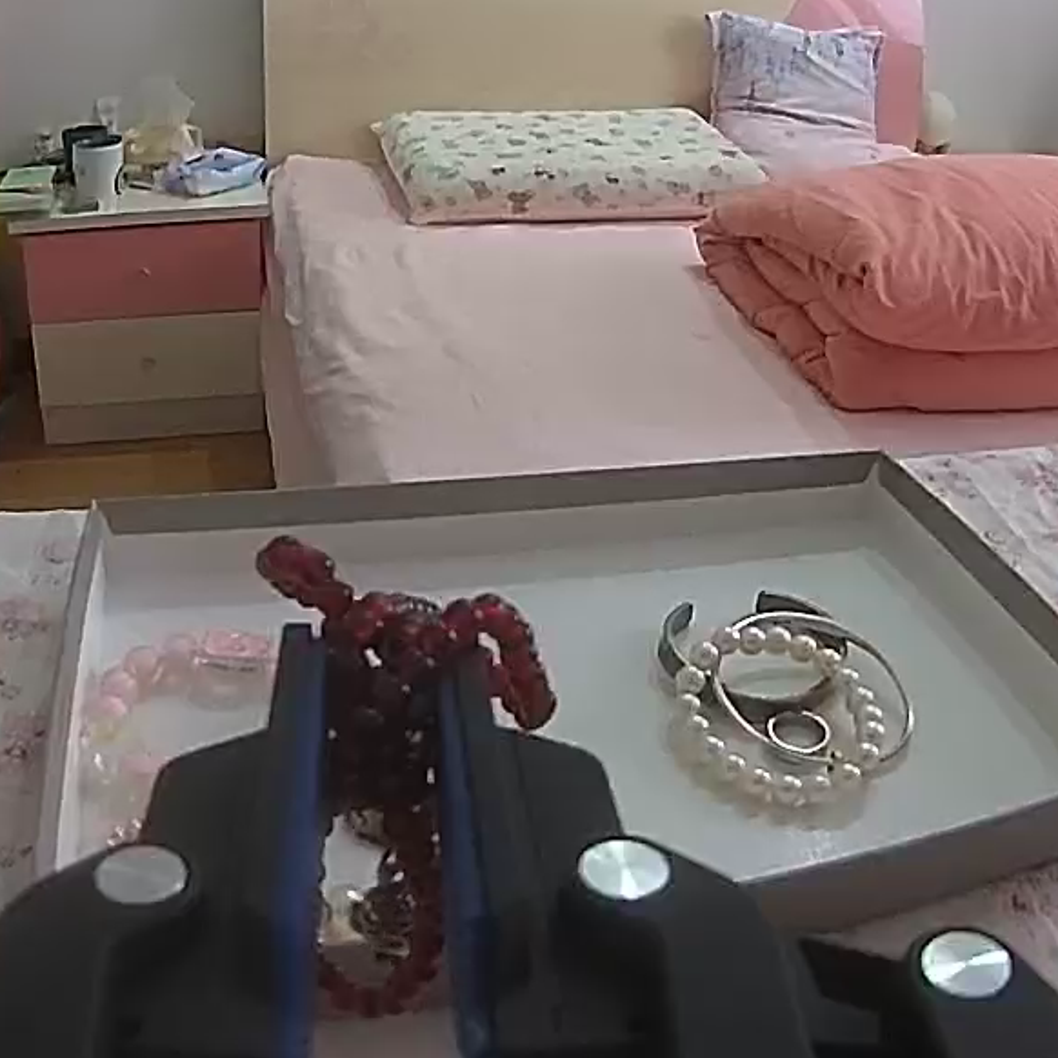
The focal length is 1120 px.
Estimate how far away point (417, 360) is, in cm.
136.2
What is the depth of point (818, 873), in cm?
23.9
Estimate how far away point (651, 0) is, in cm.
217.6
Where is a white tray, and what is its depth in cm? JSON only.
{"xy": [1035, 755], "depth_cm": 31.0}
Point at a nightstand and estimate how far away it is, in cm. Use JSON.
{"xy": [146, 295], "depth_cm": 197.8}
